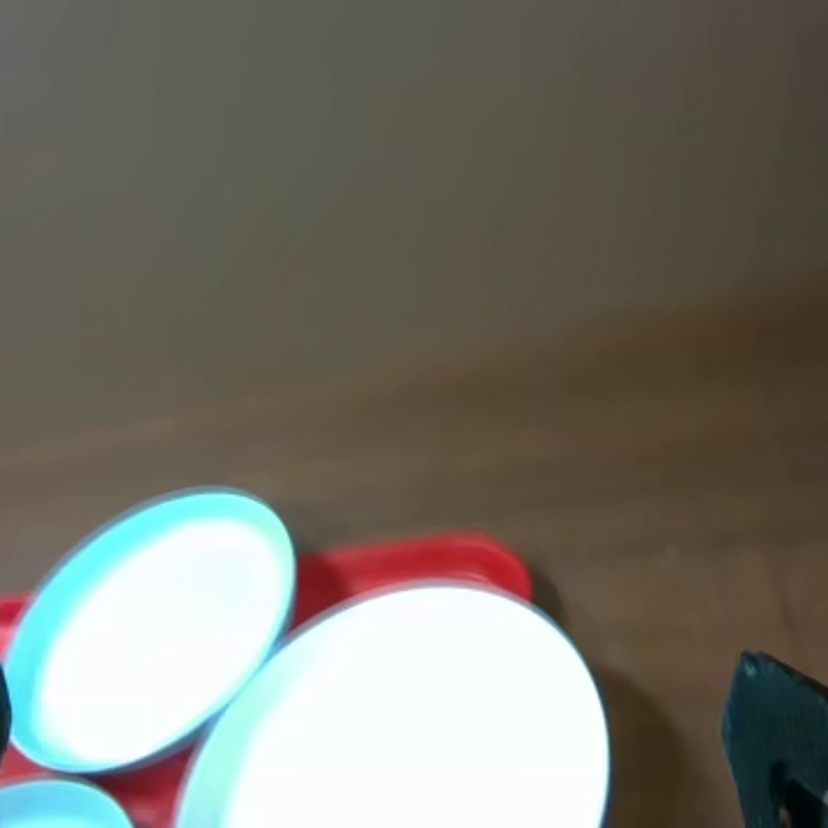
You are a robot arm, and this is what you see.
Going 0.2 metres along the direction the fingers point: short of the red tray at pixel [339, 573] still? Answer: yes
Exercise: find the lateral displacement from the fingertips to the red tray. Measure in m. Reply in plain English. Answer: 0.017 metres to the left or so.
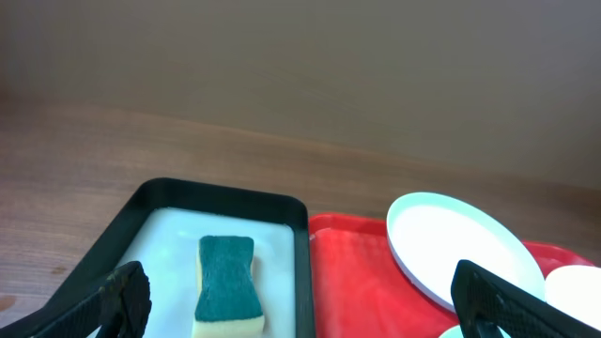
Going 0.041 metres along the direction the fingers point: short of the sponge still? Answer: yes
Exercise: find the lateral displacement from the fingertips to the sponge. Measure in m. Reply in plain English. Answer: 0.054 metres to the left or so.
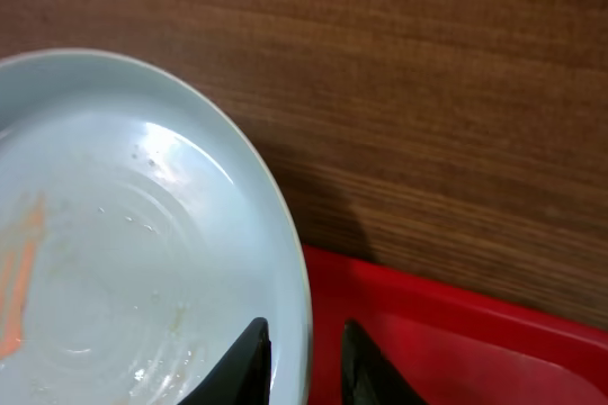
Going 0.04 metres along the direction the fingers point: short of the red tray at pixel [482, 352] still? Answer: no
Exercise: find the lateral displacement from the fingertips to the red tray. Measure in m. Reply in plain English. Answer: 0.062 metres to the right or so.
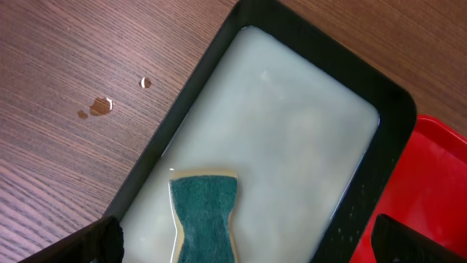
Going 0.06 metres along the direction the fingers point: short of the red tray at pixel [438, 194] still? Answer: yes
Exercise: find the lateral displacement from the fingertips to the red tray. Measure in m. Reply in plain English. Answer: 0.206 metres to the right or so.
